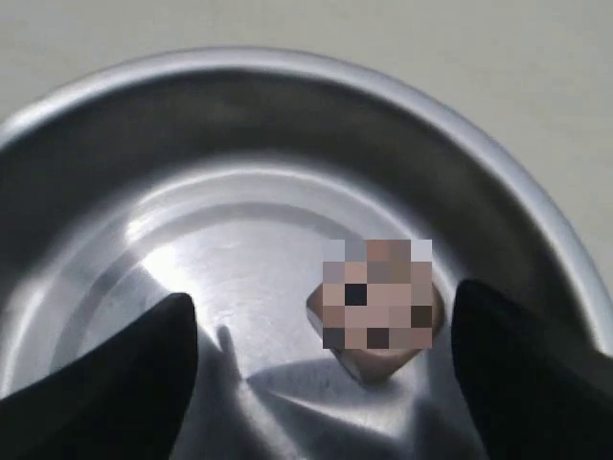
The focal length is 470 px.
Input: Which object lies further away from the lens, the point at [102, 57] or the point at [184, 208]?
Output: The point at [102, 57].
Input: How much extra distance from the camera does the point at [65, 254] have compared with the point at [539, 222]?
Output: 2.9 centimeters.
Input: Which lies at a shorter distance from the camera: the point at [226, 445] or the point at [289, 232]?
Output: The point at [226, 445].
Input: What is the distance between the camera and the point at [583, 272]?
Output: 11.1 centimeters.
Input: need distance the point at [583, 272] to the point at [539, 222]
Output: 1.5 centimeters.
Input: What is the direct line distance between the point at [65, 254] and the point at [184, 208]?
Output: 3.8 centimeters.
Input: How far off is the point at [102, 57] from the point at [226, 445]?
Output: 14.7 centimeters.
